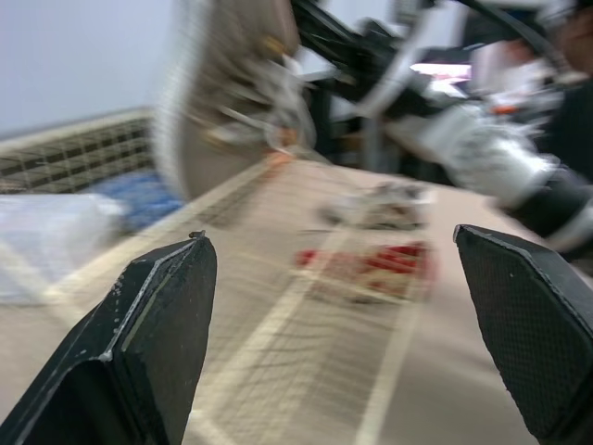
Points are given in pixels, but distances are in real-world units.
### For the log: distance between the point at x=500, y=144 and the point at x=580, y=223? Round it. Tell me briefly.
Around 8 cm, point to point.

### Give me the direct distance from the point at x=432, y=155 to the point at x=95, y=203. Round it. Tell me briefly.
My estimate is 40 cm.

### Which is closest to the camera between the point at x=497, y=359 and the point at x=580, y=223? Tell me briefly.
The point at x=497, y=359 sits closer.

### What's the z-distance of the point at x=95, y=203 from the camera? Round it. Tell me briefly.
Around 46 cm.

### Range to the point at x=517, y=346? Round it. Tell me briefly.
Roughly 7 cm from the viewpoint.

